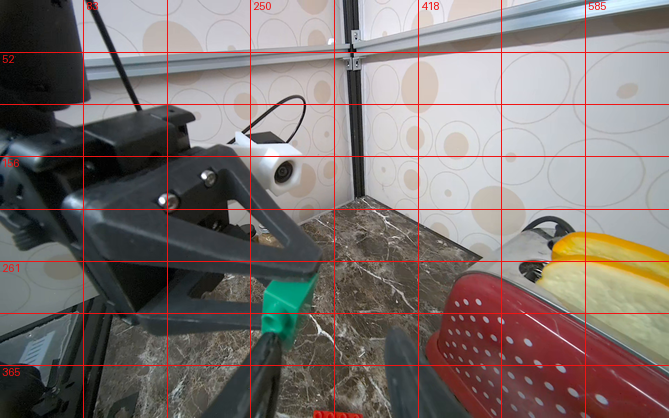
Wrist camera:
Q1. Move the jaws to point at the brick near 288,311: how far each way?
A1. left: 2 cm, up: 1 cm

